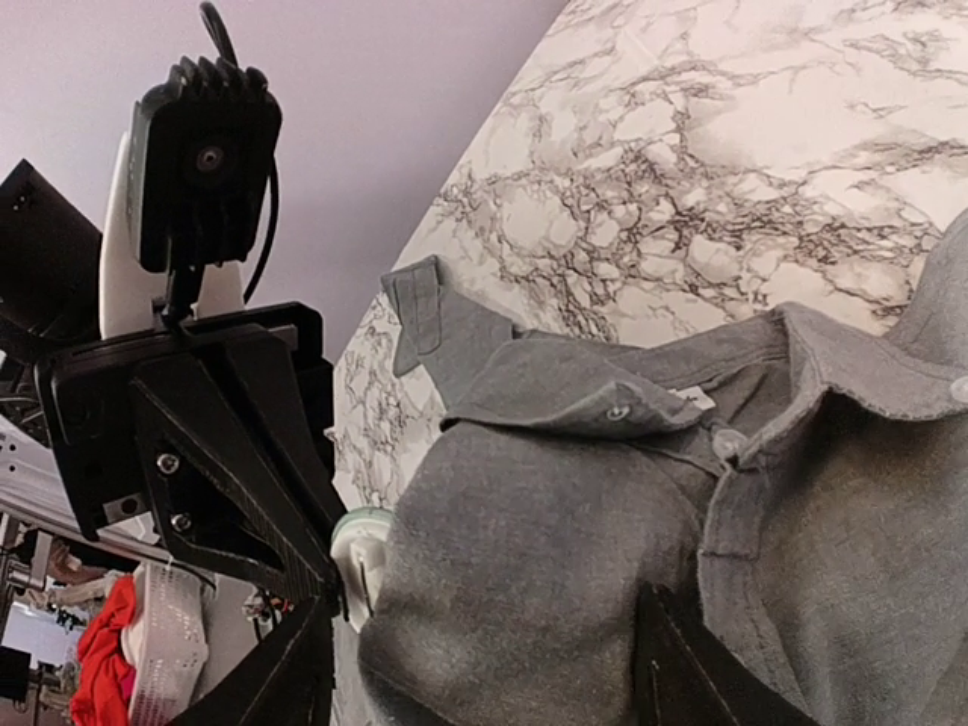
Prompt: Tell me whether the garment at pixel (797, 502) is left or right of the end effector.
Response: Right

Prompt: Moving forward 100 millimeters along where it's aimed, does the hand stay short of the garment at pixel (797, 502)?
Response: No

